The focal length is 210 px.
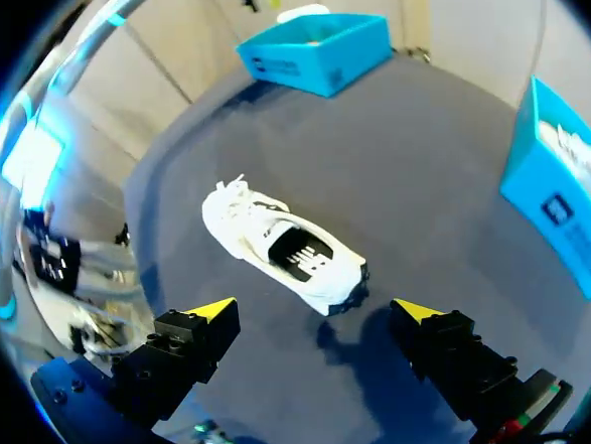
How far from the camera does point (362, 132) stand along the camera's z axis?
36.5 cm

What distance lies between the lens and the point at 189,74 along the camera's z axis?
1.138 metres

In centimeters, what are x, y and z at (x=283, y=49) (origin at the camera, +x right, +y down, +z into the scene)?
(-3.9, -40.0, 37.4)

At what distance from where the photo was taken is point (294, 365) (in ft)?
0.822

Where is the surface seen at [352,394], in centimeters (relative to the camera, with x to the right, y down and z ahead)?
(7.1, 23.4, 20.9)

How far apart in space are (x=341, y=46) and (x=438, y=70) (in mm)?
300

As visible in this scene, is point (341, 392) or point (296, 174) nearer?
point (341, 392)

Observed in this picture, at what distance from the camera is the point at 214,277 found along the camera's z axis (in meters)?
0.349

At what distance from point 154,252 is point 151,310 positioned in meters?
0.142

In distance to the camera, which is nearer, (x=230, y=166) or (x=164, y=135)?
(x=230, y=166)

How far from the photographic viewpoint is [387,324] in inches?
9.28

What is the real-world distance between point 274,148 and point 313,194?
0.490 feet

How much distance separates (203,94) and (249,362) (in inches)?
36.52

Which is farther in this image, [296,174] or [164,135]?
[164,135]

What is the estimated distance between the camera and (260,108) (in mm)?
504

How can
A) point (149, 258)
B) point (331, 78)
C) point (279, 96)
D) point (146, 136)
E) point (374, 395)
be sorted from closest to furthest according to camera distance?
point (374, 395) < point (331, 78) < point (149, 258) < point (279, 96) < point (146, 136)

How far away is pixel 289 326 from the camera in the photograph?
0.907 feet

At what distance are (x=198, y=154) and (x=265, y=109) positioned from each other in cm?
21.4

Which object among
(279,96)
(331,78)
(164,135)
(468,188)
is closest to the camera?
(468,188)

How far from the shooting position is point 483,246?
0.722 ft

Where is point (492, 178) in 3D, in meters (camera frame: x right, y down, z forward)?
(0.342, -0.080, 0.244)

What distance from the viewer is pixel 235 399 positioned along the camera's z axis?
250 mm

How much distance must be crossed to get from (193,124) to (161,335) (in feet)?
2.373
